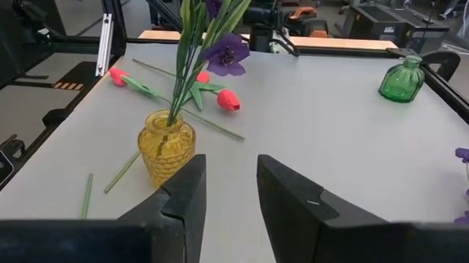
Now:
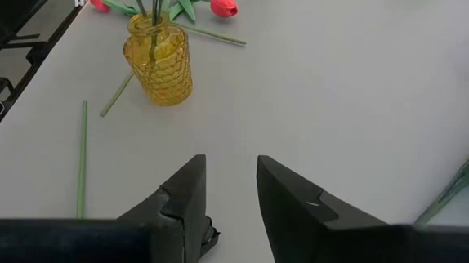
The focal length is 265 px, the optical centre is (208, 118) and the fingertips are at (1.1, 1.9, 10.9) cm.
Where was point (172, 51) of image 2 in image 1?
[181, 149]
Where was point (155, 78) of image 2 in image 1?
[162, 169]
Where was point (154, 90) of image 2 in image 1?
[158, 177]
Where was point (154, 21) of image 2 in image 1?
[170, 122]
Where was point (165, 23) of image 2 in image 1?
[178, 125]
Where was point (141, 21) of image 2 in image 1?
[158, 119]
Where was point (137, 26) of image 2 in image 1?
[154, 123]
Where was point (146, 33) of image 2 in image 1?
[161, 132]
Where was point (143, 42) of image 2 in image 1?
[156, 136]
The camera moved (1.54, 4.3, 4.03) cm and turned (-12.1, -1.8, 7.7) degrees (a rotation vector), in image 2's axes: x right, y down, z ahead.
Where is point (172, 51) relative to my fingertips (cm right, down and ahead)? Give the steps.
Same point in image 1: (181, 149)
Lens distortion: small
With the camera's turn undone = (181, 149) rotated by (12.1, 1.8, -7.7) degrees = (190, 96)
Shift in y = 96 − 51 = 45 px
Pixels from centre = 96 − 118 = -22 px
Depth = (focal length × move down − pixels from centre × move ahead) / shift = (265 × 4.3 − (-22) × 4.03) / 45 = (1139.5 − (-88.66)) / 45 = 1228.16 / 45 = 27.3 cm
Right of the camera = (x − centre x) × depth / focal length = (172 − 208) × 27.3 / 265 = -3.7 cm
Down from the camera = (y − centre y) × depth / focal length = (51 − 118) × 27.3 / 265 = -6.9 cm
Offset = (right, down, depth) − fingertips = (-3.7, -6.9, 27.3) − (1.1, 1.9, 10.9) = (-4.8, -8.8, 16.4) cm
Between the fingers? no
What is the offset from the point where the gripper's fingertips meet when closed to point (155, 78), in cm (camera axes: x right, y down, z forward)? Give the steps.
Same point in image 1: (162, 169)
Lens distortion: small
With the camera's turn undone = (162, 169) rotated by (12.1, 1.8, -7.7) degrees = (175, 117)
Shift in y = 117 − 78 = 39 px
Pixels from centre = 117 − 118 = -1 px
Depth = (focal length × move down − pixels from centre × move ahead) / shift = (265 × 4.3 − (-1) × 4.03) / 39 = (1139.5 − (-4.03)) / 39 = 1143.53 / 39 = 29.3 cm
Right of the camera = (x − centre x) × depth / focal length = (155 − 208) × 29.3 / 265 = -5.9 cm
Down from the camera = (y − centre y) × depth / focal length = (78 − 118) × 29.3 / 265 = -4.4 cm
Offset = (right, down, depth) − fingertips = (-5.9, -4.4, 29.3) − (1.1, 1.9, 10.9) = (-7.0, -6.3, 18.4) cm
Between the fingers? no
